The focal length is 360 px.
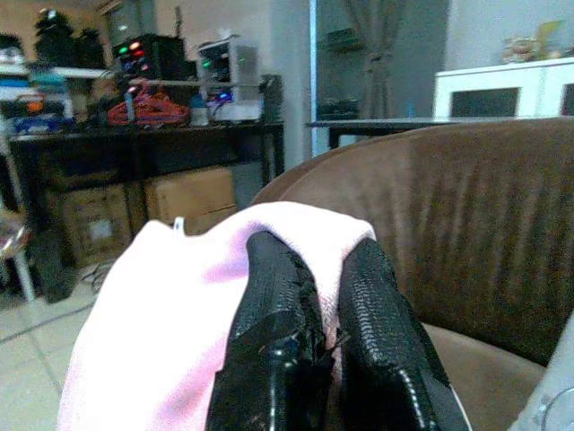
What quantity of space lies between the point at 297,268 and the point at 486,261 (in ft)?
1.962

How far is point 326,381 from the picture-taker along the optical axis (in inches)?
2.41

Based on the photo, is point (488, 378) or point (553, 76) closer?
point (488, 378)

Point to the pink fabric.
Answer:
(179, 305)

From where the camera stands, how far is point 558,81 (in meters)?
1.144

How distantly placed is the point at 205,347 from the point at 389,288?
4.8cm

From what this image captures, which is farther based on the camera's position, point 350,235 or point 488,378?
point 488,378

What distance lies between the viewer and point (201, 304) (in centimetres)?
10.5

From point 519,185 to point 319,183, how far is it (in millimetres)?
320

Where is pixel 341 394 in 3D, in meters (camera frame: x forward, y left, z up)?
(0.063, -0.009, -0.031)

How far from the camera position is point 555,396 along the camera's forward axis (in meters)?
0.309

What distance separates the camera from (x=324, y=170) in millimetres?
680

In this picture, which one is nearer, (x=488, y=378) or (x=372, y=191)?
(x=488, y=378)

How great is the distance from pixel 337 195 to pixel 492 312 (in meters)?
0.312

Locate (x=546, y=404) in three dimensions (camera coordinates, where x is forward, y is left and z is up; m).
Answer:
(0.314, -0.221, -0.163)

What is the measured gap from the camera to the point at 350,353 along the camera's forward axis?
62 millimetres

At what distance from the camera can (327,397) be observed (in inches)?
2.48

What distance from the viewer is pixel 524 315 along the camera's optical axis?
544 mm
